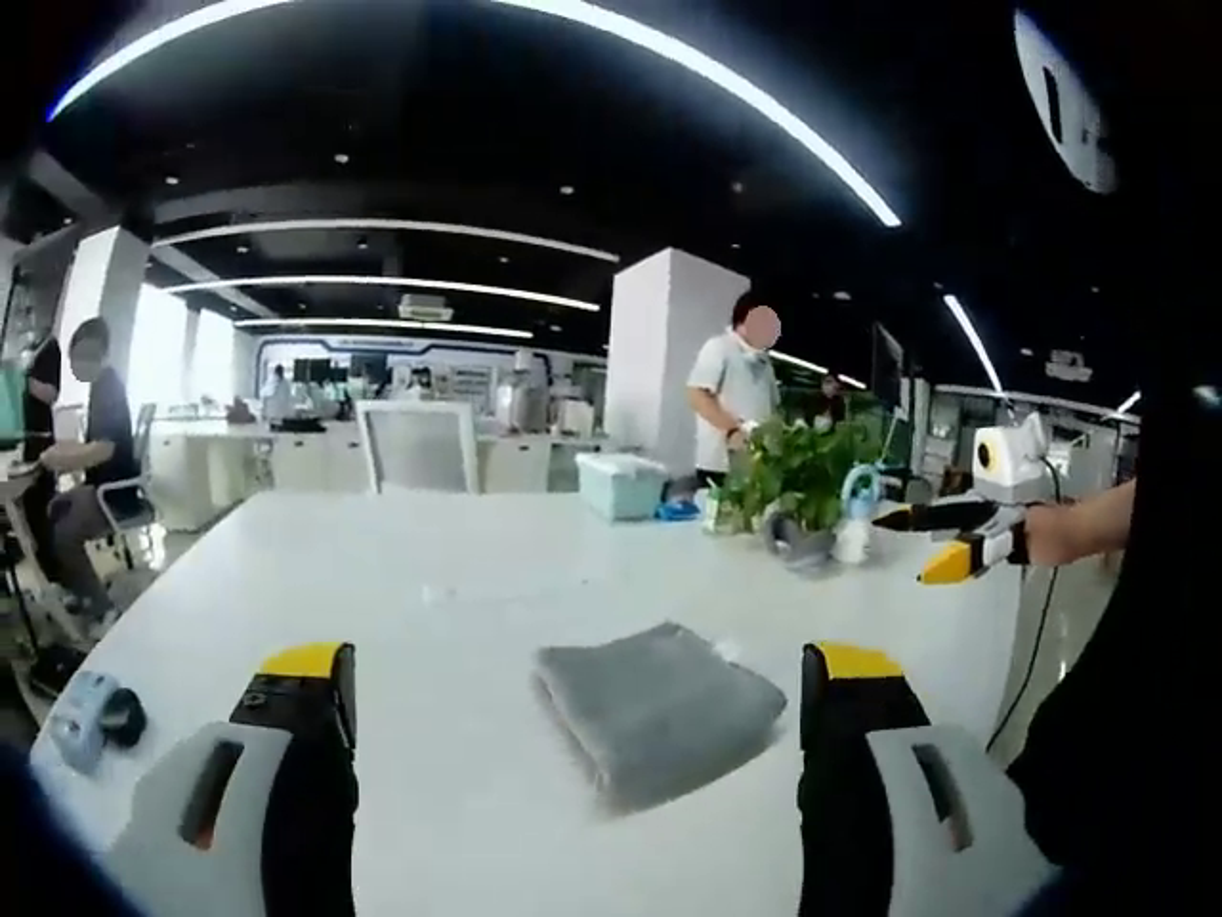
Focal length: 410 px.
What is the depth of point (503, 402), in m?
3.89
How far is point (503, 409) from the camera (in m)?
3.85
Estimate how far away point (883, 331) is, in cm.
153.0
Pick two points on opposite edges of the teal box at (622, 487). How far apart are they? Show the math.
Real size ~ 22.7 cm
Opposite edges: (579, 487), (663, 487)
Size in the image = 663 - 579 = 84 px
